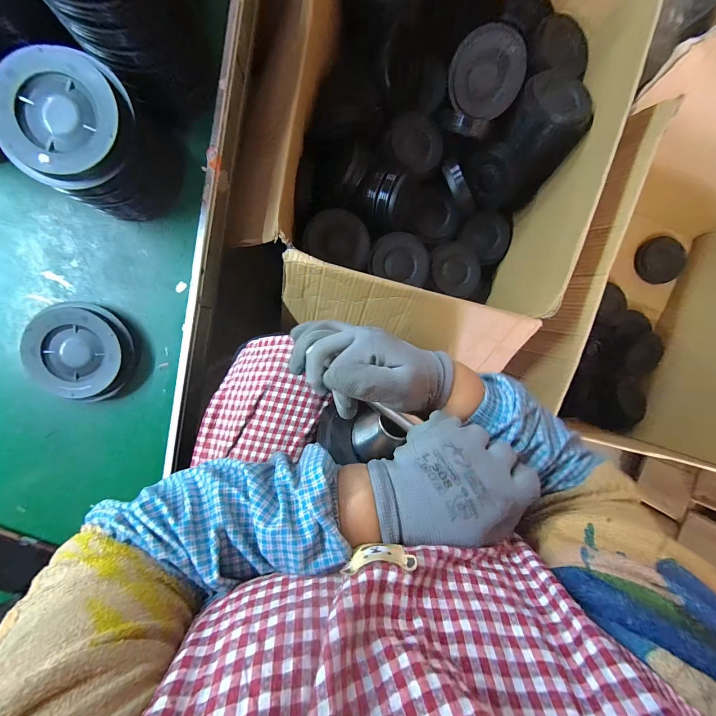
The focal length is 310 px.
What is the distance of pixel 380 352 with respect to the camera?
0.814ft

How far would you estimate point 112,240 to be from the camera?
15.64 inches

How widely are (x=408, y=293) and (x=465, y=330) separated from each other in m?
0.126

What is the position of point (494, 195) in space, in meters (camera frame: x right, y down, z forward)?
(0.281, -0.334, 0.641)

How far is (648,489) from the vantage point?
3.779 feet

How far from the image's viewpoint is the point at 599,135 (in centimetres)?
52.1

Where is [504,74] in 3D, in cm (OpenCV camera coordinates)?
(24.8, -47.9, 52.8)

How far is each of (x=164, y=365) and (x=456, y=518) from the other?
15.51 inches

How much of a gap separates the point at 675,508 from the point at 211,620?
5.149 feet

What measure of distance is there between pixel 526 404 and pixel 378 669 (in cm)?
22.5

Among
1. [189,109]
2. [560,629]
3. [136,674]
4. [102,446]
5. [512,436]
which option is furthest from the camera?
[102,446]

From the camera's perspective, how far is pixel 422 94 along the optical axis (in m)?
0.607

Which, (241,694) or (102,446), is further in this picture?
(102,446)

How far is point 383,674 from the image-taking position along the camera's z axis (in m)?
0.152

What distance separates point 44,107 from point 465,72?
59.7 centimetres

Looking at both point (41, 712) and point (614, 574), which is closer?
point (41, 712)

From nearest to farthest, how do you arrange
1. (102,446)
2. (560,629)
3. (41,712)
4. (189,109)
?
(41,712) → (560,629) → (189,109) → (102,446)

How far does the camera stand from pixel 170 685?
147 millimetres

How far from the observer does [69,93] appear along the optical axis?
0.950 feet

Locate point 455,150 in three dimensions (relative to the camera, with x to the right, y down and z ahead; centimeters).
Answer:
(19.2, -40.8, 61.5)

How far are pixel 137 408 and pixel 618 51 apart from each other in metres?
0.924

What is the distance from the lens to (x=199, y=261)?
0.409m

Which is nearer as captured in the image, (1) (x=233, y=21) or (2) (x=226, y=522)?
(2) (x=226, y=522)
